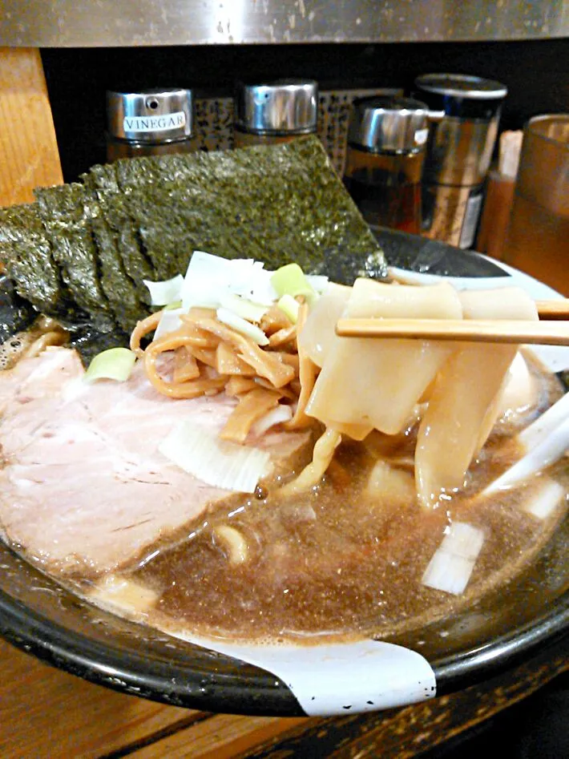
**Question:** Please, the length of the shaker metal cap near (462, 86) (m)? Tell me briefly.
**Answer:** around 0.075 meters

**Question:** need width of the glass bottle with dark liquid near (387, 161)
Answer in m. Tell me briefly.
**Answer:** Around 0.059 meters, I'd say.

